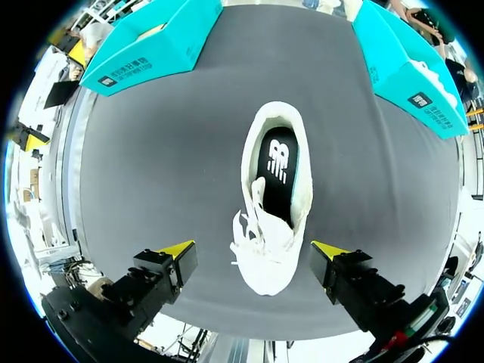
**Question:** How far into the scene is the insole, counting from the camera? Answer in a sentence.
**Answer:** From where the picture was taken, the insole is about 8.5 inches away.

**Question:** For my lab report, what is the width of the shoe at <276, 179>? Answer in a sentence.
**Answer:** The span of the shoe at <276, 179> from edge to edge is 2.9 inches.

**Question:** Work out how far the shoe at <276, 179> is from the camera's viewpoint. Answer in a sentence.
**Answer:** The distance between the lens and the shoe at <276, 179> is 8.7 inches.

